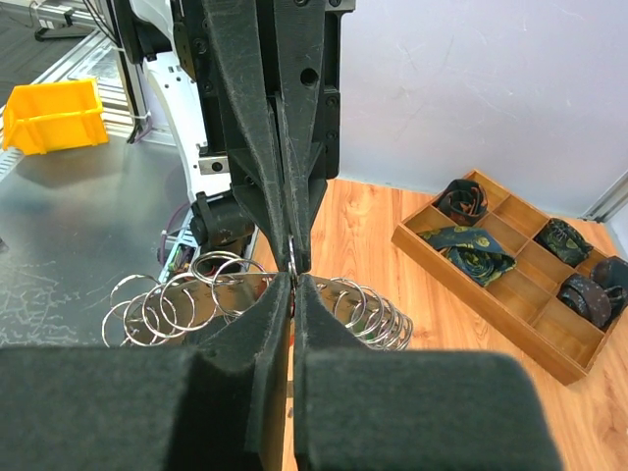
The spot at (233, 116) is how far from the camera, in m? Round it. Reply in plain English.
I'd estimate 0.18 m.

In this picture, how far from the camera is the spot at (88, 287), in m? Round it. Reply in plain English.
Maybe 0.57 m.

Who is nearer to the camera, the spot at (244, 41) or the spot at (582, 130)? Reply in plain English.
Closer: the spot at (244, 41)

